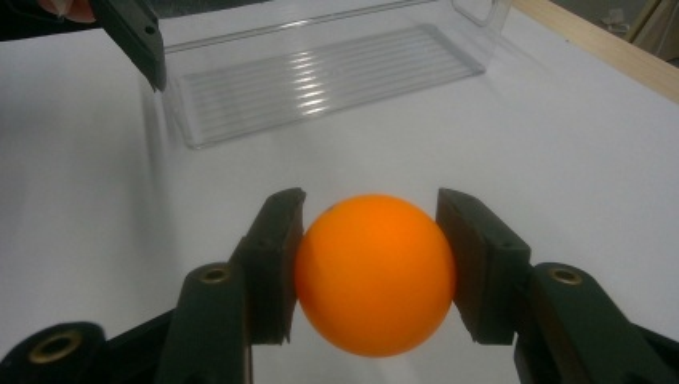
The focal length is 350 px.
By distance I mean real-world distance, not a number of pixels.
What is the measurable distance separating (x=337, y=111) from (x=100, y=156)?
168 millimetres

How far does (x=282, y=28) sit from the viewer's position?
201 mm

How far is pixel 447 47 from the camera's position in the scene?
1.024ft

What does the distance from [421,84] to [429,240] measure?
0.244 metres

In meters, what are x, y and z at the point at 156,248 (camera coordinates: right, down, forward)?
(-0.101, 0.032, 0.192)

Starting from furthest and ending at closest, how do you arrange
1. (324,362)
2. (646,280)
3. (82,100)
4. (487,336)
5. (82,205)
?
(82,100), (82,205), (646,280), (324,362), (487,336)

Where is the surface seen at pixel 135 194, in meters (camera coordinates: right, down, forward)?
(-0.126, 0.002, 0.215)

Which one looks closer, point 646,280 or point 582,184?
point 646,280

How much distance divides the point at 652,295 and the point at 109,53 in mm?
432

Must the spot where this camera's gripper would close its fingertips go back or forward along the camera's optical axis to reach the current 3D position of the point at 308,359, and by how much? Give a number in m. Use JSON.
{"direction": "forward", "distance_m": 0.045}

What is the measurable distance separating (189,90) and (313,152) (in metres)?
0.123

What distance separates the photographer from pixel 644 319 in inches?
6.70

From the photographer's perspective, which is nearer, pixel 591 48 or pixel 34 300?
pixel 34 300

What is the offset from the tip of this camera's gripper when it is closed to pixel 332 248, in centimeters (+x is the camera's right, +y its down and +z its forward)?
(-1.0, 0.4, -4.6)

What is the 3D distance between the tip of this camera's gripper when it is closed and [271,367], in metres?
0.093

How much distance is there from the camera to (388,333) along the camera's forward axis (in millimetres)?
64

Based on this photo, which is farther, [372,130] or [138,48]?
[372,130]

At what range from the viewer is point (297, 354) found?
0.159 m

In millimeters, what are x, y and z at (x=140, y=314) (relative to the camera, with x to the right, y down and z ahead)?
(-97, 60, 169)

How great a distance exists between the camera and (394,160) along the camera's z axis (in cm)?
23.5

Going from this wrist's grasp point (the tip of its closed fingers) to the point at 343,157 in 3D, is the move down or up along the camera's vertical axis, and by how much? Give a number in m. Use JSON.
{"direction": "up", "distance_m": 0.030}

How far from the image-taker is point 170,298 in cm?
17.4

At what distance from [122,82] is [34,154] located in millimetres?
88

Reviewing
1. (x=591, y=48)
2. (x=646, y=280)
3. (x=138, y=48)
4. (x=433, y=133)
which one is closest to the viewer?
(x=138, y=48)

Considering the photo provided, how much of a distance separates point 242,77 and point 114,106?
0.100m

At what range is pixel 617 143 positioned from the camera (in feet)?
0.811

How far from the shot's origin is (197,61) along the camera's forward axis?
0.639 ft
